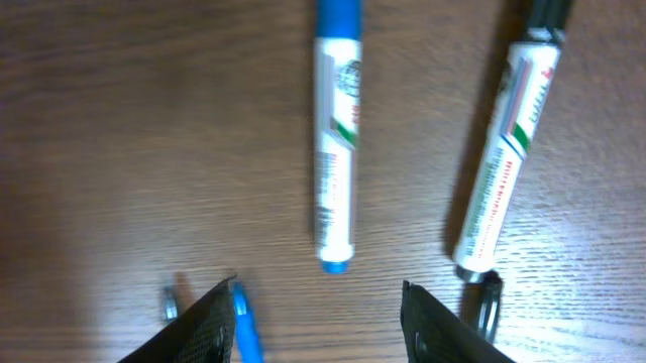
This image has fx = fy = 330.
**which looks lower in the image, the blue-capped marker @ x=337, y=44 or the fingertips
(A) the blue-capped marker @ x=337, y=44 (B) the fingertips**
B

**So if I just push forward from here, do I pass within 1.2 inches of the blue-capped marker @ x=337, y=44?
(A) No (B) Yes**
A

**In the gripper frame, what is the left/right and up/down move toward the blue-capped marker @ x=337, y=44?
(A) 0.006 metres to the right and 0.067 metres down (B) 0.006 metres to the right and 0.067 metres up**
B

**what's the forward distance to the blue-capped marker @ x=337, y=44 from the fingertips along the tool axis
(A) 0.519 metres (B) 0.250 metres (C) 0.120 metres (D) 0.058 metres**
D

